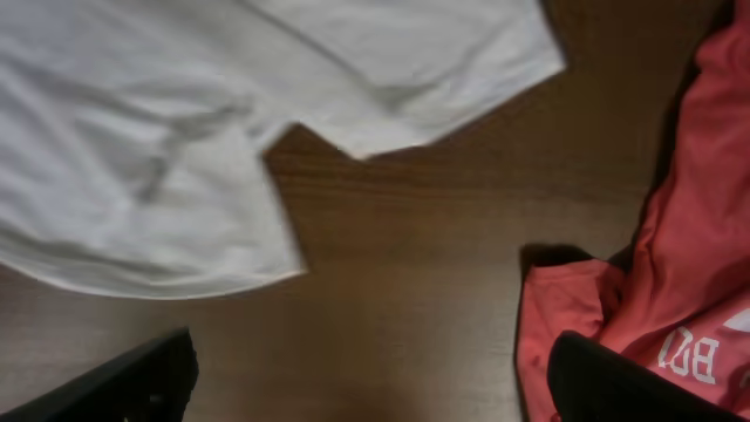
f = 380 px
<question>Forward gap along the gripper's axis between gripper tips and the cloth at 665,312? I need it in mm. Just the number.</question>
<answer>183</answer>
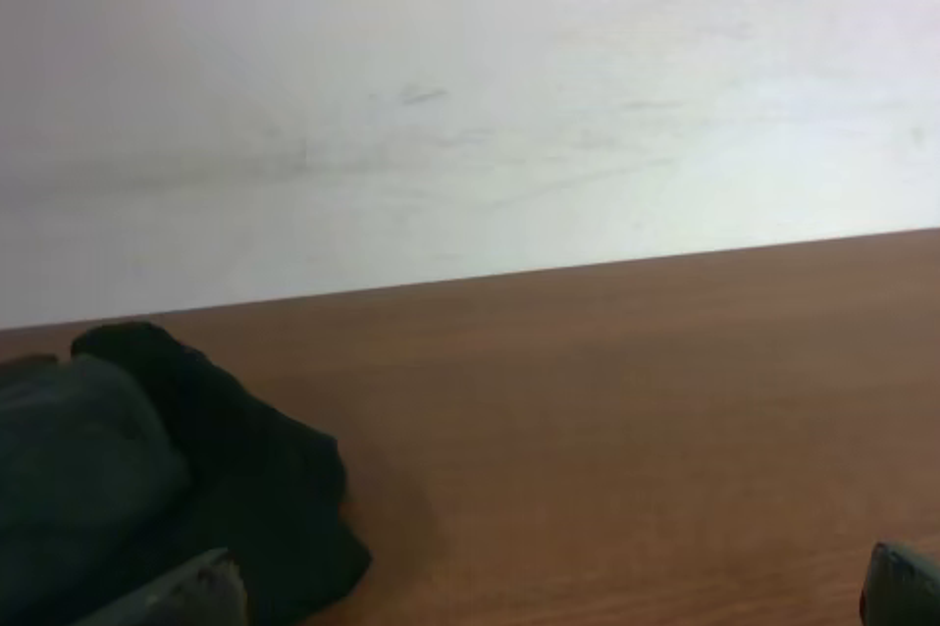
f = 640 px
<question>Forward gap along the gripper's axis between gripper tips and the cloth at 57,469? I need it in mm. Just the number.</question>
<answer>126</answer>
